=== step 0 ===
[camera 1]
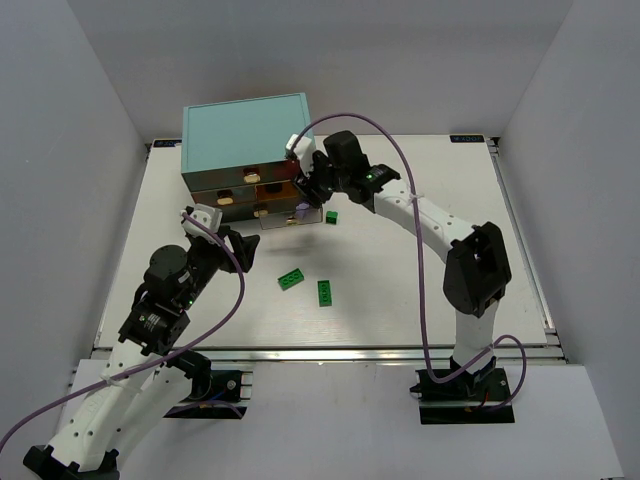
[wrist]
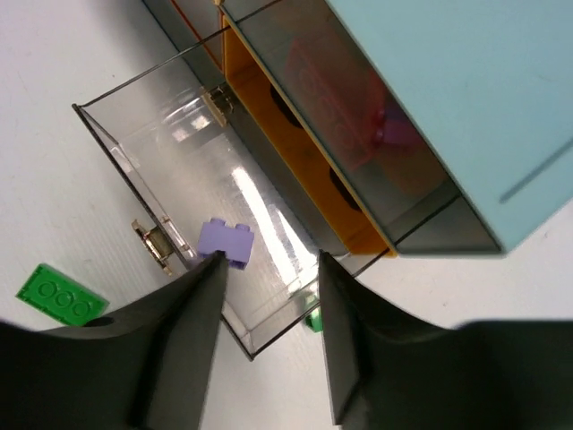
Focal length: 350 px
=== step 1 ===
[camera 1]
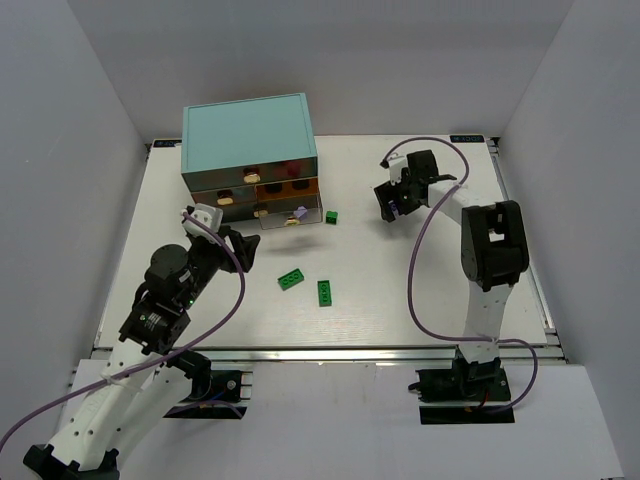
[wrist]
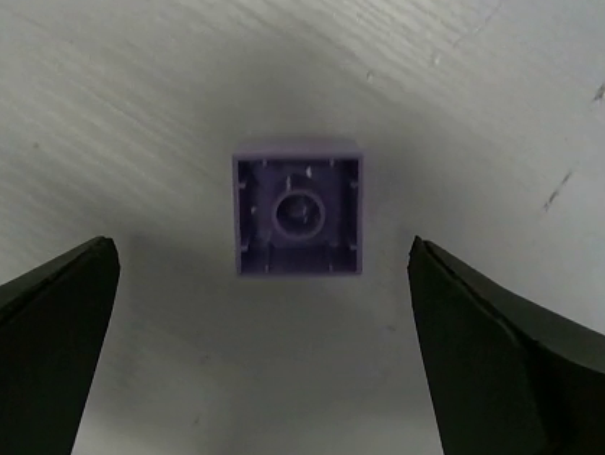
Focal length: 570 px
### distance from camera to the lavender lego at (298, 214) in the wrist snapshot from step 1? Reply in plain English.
The lavender lego at (298, 214) in the wrist snapshot from step 1 is at a depth of 14.1 centimeters.

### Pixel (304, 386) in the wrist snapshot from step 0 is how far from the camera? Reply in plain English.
Pixel (304, 386) in the wrist snapshot from step 0 is at a depth of 32.7 centimeters.

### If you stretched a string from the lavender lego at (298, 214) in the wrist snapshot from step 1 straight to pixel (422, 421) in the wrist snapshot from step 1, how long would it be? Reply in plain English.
As the crow flies, the lavender lego at (298, 214) in the wrist snapshot from step 1 to pixel (422, 421) in the wrist snapshot from step 1 is 8.8 centimeters.

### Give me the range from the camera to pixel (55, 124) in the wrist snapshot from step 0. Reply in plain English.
The camera depth at pixel (55, 124) in the wrist snapshot from step 0 is 31.5 centimeters.

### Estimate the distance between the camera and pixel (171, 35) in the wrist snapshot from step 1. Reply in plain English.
The range from the camera to pixel (171, 35) in the wrist snapshot from step 1 is 14.6 centimeters.

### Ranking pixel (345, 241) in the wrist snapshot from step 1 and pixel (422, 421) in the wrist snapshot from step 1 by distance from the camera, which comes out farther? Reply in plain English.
Of pixel (345, 241) in the wrist snapshot from step 1 and pixel (422, 421) in the wrist snapshot from step 1, the one with the larger depth is pixel (422, 421) in the wrist snapshot from step 1.

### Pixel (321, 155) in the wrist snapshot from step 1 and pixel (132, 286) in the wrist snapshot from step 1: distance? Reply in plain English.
Straight-line distance, pixel (321, 155) in the wrist snapshot from step 1 to pixel (132, 286) in the wrist snapshot from step 1: 7.4 centimeters.

